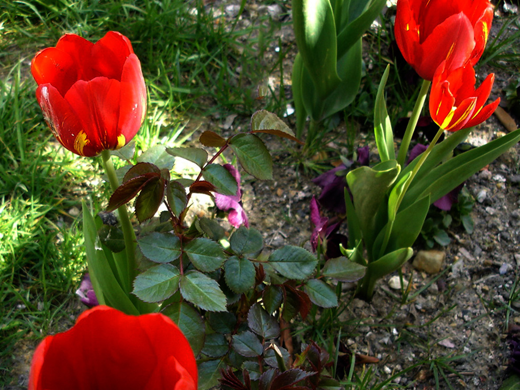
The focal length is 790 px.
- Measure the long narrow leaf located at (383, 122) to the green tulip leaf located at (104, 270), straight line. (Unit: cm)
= 23.8
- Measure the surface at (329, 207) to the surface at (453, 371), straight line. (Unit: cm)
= 17.7
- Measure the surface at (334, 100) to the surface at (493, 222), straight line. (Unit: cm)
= 18.0
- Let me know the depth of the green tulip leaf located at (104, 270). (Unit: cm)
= 53.0
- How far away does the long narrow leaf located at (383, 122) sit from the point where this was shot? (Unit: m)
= 0.593
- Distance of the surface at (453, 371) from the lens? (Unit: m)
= 0.618
